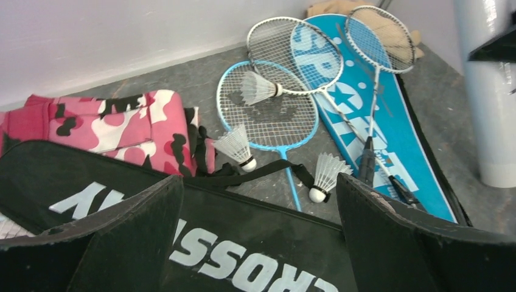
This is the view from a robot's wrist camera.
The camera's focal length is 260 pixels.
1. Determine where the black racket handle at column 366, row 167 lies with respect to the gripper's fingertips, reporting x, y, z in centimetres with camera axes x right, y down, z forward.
[17.3, 1.5, 28.2]
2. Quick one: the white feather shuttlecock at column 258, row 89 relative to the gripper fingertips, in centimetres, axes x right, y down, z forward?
[-0.4, -12.2, 32.8]
